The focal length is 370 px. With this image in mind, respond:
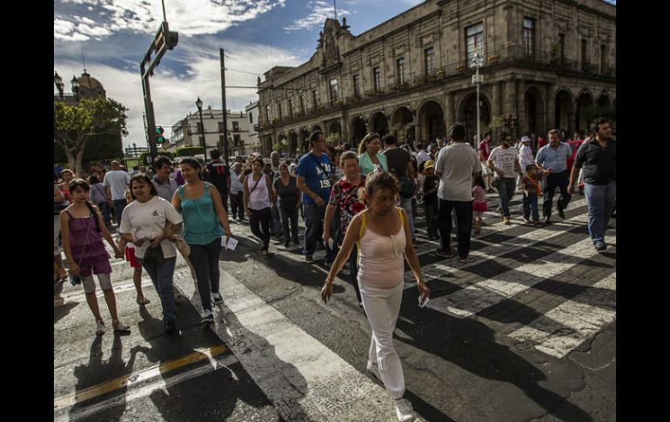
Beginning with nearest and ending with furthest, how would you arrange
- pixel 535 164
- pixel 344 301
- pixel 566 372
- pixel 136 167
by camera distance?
pixel 566 372, pixel 344 301, pixel 535 164, pixel 136 167

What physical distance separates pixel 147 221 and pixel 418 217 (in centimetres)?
712

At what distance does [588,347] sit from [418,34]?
29959mm

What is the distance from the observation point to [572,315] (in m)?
3.86

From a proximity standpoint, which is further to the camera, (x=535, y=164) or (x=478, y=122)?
(x=478, y=122)

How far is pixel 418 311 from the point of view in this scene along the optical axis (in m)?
4.20

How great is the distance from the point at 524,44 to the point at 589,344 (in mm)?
25718

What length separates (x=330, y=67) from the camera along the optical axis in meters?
39.2

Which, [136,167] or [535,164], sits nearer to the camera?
[535,164]

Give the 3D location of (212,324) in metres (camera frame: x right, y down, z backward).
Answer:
(-1.43, 1.32, -4.34)

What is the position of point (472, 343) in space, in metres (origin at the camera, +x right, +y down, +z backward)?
(1.29, 1.23, -3.46)

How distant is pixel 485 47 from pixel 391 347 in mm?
26606

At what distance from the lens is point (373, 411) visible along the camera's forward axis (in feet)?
8.71

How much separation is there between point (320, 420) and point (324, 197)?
4049mm

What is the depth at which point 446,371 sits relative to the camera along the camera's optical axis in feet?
10.0

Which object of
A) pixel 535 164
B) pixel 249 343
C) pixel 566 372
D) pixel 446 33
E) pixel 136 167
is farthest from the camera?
pixel 446 33

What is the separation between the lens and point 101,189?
11734 millimetres

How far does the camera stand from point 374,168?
5.96m

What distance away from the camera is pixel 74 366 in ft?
11.9

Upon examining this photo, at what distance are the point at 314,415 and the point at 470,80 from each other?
87.7ft

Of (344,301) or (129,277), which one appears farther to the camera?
(129,277)

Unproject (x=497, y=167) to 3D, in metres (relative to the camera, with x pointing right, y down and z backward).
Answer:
(3.50, -0.94, -8.02)

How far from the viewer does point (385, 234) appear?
111 inches
